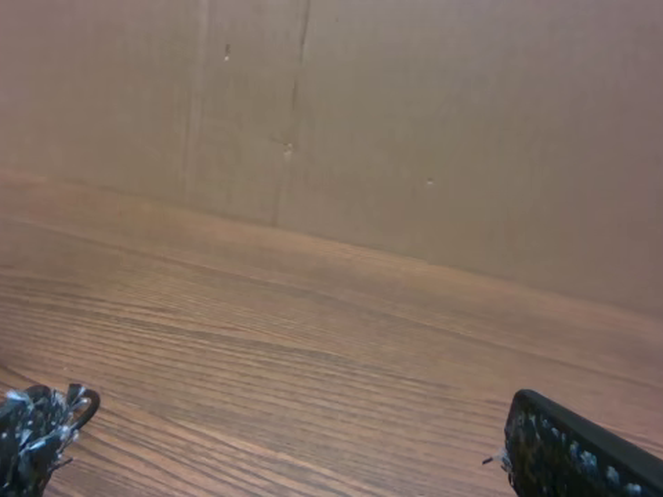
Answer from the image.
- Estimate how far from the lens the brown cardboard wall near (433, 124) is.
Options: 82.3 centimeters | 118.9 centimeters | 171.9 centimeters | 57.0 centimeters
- 57.0 centimeters
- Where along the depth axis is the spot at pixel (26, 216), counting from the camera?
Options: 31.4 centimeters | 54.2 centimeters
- 54.2 centimeters
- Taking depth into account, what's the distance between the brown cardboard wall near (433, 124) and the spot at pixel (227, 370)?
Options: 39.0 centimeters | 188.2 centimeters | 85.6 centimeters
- 39.0 centimeters
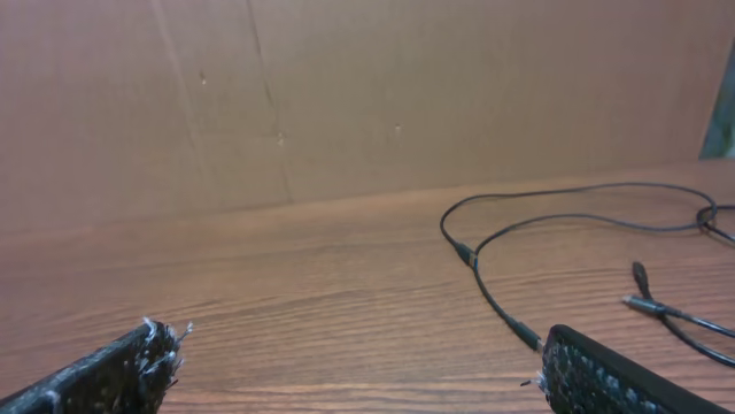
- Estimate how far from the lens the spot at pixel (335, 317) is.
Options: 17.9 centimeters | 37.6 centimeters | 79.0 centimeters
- 37.6 centimeters
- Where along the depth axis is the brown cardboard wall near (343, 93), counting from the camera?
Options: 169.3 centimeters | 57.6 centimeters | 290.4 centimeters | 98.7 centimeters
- 57.6 centimeters
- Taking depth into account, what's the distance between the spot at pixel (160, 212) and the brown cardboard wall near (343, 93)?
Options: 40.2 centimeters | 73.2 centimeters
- 40.2 centimeters
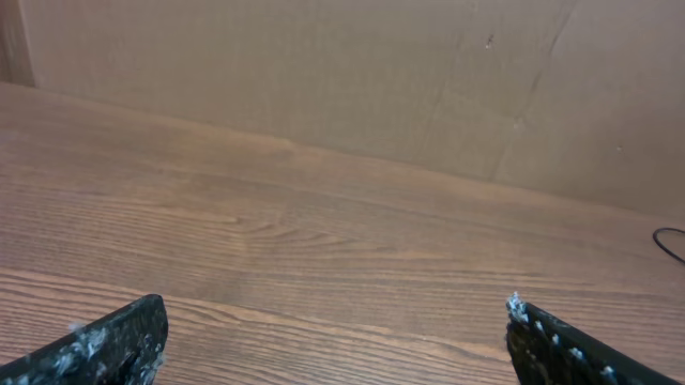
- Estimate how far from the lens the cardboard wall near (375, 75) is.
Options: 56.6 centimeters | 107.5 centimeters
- 56.6 centimeters
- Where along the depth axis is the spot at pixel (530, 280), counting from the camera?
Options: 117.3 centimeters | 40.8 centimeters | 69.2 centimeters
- 40.8 centimeters
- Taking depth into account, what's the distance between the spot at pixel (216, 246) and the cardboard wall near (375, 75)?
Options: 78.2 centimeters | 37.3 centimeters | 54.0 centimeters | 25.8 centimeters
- 37.3 centimeters
